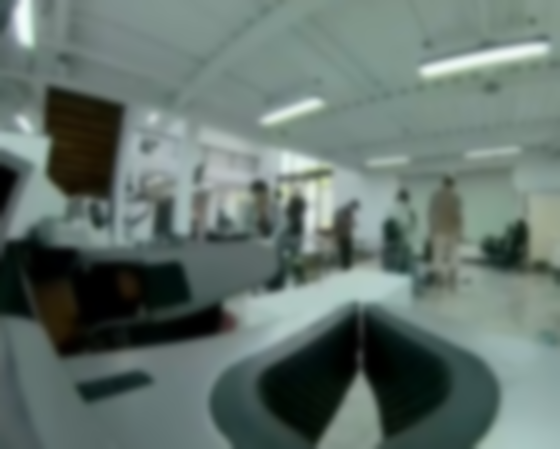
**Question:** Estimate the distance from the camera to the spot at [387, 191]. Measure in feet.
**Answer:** Approximately 16.3 ft.

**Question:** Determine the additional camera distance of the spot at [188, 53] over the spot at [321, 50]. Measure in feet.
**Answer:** The spot at [188, 53] is farther by 1.0 ft.

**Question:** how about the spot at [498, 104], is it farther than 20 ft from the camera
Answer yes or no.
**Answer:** No.

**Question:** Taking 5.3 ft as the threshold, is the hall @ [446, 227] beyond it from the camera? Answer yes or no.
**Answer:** Yes.

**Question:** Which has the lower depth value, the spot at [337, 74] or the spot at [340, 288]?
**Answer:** I'd say the spot at [340, 288].

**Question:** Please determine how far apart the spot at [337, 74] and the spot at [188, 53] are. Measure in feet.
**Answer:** Around 5.8 ft, point to point.

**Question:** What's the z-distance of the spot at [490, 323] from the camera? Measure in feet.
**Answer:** 6.2 ft or so.

